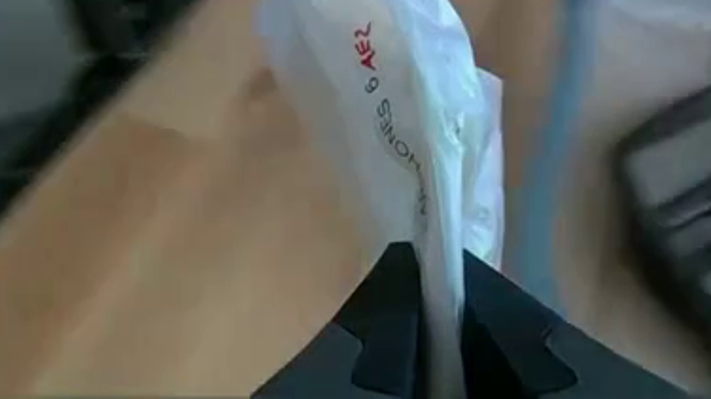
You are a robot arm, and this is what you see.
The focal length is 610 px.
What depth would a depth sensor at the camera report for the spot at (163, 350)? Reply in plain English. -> About 22.2 centimeters.
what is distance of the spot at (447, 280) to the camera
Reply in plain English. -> Roughly 8.7 centimeters from the viewpoint.
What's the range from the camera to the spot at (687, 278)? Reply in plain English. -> It's roughly 23.4 centimeters from the lens.
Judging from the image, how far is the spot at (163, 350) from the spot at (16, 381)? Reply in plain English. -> Close to 4.9 centimeters.
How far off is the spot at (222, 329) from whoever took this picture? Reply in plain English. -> Around 22.7 centimeters.
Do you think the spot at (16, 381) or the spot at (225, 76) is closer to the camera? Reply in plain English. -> The spot at (16, 381) is closer to the camera.
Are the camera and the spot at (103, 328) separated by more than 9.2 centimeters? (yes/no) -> Yes
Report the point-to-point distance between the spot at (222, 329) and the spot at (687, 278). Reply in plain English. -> Just about 17.7 centimeters.
